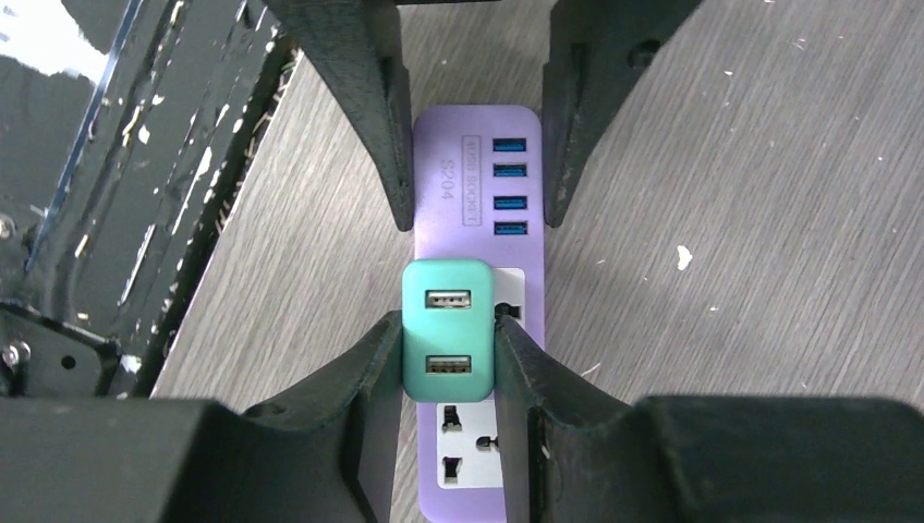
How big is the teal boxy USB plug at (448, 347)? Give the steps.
Actual span ≈ 3.9 cm
Edge pixels: (448, 259), (448, 401)
Span in the image = 401 - 259 = 142 px
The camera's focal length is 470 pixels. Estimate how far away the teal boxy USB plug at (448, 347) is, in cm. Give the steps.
Distance = focal length · actual span / span in the image = 470 · 3.9 / 142 = 12.9 cm
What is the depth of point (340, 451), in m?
0.072
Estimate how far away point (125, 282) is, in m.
0.207
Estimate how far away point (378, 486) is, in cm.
10.5
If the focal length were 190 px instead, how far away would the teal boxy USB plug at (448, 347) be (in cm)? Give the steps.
Distance = focal length · actual span / span in the image = 190 · 3.9 / 142 = 5.2 cm
